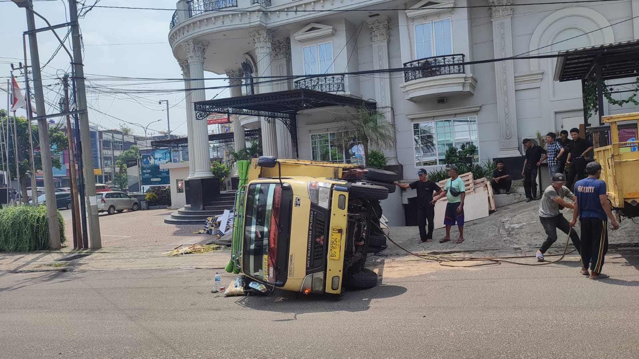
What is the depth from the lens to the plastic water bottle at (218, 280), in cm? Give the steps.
Edges: (217, 272), (217, 291)
Real size across the view ≈ 33.1 cm
Apparent size = 291 − 272 = 19 px
Focal length ≈ 480 px
Depth = focal length × real size ÷ apparent size = 480 × 33.1 ÷ 19 = 836.2 cm
